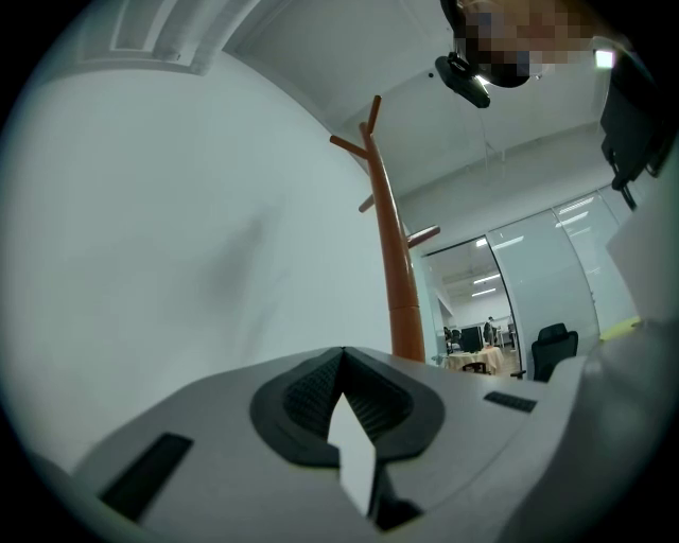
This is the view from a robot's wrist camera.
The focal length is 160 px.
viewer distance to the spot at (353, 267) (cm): 64.6
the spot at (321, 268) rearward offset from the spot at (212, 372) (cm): 29.4
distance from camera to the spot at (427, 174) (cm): 201.6
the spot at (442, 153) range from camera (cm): 164.7
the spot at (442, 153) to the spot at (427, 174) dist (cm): 40.3
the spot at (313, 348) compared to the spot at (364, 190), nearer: spot at (313, 348)
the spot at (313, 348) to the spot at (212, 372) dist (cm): 23.7
